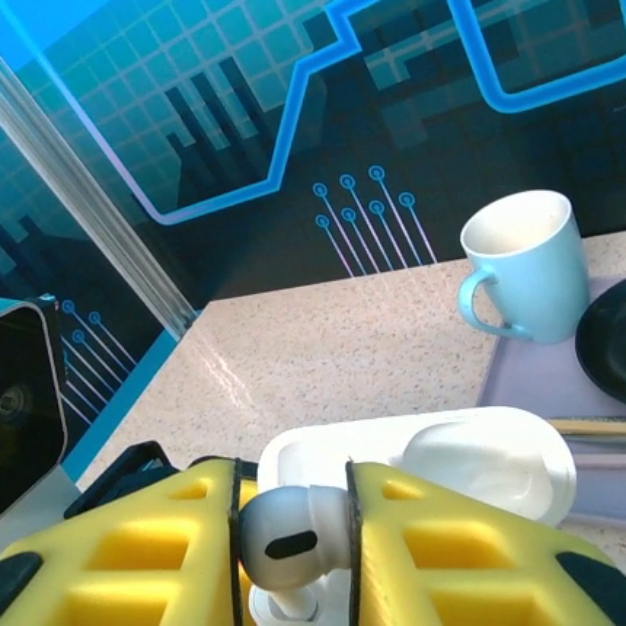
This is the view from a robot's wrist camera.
If a scanner read the photo column by column starting from the right, which would it reach first: the white earbud at 293,527 or the blue mug? -> the blue mug
Of the statements the white earbud at 293,527 is nearer or the blue mug is nearer, regarding closeness to the lens, which one holds? -> the white earbud is nearer
If motion from the blue mug's position to the white earbud at 293,527's position continued one more equal step, would it end up to the left or right of the white earbud at 293,527? -> left
Using a camera frame where z increases straight out from the lens, is the z value of the white earbud at 293,527 smaller than that of the blue mug? -> yes
